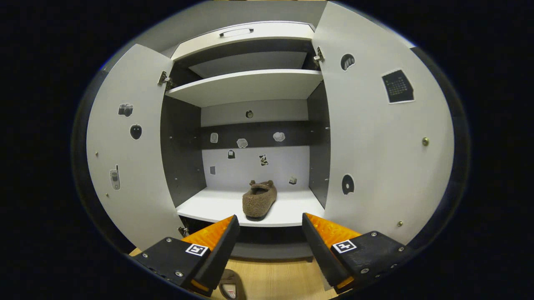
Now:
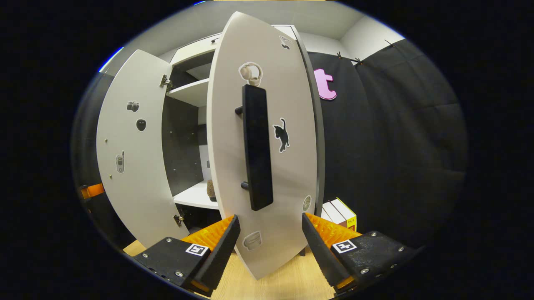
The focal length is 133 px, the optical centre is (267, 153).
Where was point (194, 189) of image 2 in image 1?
[199, 201]
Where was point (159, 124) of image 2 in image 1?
[157, 128]
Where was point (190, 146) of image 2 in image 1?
[192, 150]
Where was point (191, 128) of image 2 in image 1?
[193, 131]
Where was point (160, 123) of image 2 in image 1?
[158, 127]
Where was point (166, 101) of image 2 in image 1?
[165, 101]
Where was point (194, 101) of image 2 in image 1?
[196, 101]
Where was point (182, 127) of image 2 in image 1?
[184, 130]
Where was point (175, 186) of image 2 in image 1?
[177, 195]
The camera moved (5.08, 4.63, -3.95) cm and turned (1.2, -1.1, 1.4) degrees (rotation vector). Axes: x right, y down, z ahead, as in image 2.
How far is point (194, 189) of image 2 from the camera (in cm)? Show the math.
Match in image 1: (199, 201)
Lens distortion: too large to triangulate
Estimated depth: about 51.5 cm
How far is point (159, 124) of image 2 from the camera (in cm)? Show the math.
Match in image 1: (157, 128)
Lens distortion: too large to triangulate
Estimated depth: about 34.6 cm
